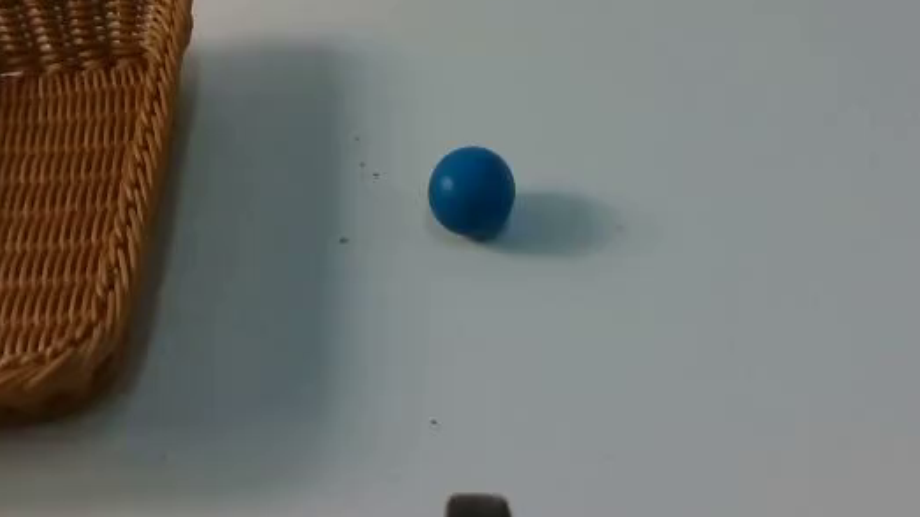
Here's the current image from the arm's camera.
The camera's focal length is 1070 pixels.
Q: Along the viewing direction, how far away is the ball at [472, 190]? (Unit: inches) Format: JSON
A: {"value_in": 20}
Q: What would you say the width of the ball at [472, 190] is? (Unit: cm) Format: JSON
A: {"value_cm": 4}
